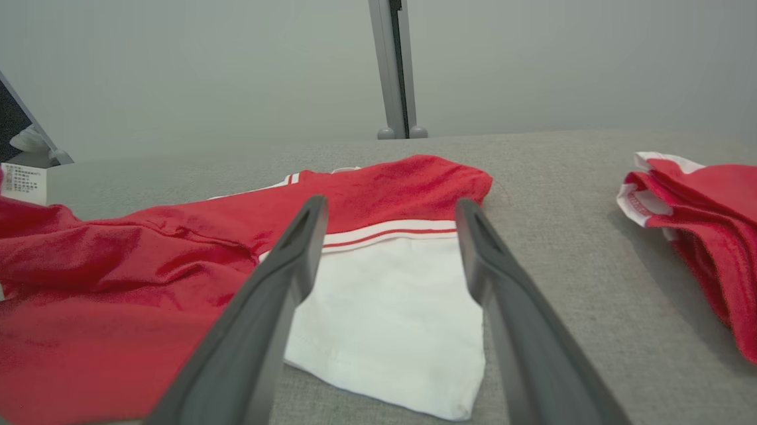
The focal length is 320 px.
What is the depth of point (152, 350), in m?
0.181
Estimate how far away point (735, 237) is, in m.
0.160
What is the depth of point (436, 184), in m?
0.247
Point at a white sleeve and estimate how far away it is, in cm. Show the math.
Location: (396, 298)
Endpoints: (374, 398), (419, 235)
Size in the image = sqrt((419 - 374)^2 + (398 - 235)^2) = 169 px
True size: about 10.2 cm
Depth = focal length * true size / size in the image = 320 * 10.2 / 169 = 19.3 cm
